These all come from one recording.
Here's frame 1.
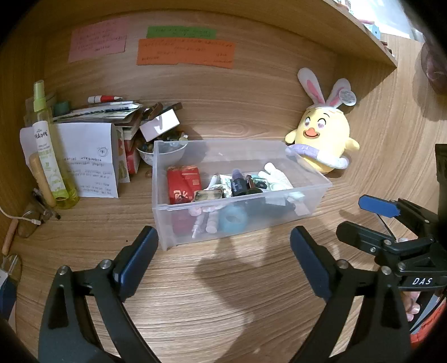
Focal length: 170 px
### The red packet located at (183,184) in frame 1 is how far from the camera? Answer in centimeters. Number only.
27.8

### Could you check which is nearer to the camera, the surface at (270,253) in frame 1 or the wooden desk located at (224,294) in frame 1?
wooden desk located at (224,294) in frame 1

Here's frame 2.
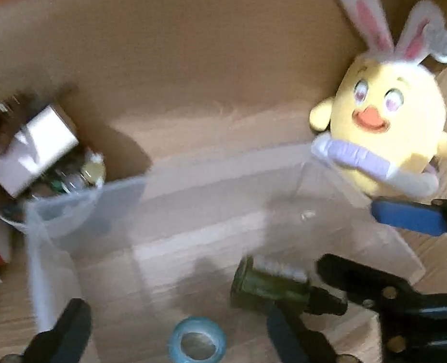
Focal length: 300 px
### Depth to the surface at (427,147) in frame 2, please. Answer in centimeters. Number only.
28.5

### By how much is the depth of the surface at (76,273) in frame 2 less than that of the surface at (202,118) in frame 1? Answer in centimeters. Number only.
16.9

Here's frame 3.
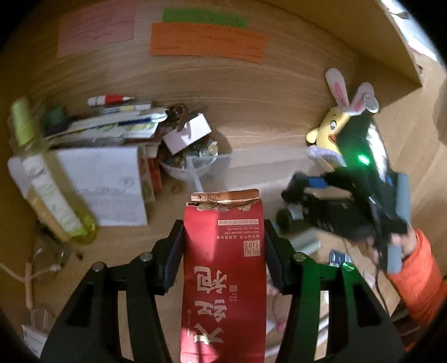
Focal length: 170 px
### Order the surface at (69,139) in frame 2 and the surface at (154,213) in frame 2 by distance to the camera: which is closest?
surface at (69,139) in frame 2

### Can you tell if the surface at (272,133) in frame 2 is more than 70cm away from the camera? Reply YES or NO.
NO.

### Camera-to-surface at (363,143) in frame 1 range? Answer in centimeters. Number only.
33.6

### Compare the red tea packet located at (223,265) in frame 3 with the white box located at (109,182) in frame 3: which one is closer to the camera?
red tea packet

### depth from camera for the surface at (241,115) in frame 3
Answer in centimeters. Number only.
34.4

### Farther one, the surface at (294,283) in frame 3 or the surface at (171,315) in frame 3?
surface at (171,315) in frame 3

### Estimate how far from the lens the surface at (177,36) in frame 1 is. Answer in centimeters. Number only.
25.7

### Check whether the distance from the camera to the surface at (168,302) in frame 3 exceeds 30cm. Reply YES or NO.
NO.

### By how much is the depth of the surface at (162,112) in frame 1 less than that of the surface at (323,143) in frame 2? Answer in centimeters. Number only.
5.6

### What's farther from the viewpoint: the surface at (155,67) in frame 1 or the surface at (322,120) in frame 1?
surface at (322,120) in frame 1

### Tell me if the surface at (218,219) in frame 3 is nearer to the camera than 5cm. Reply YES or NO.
NO.

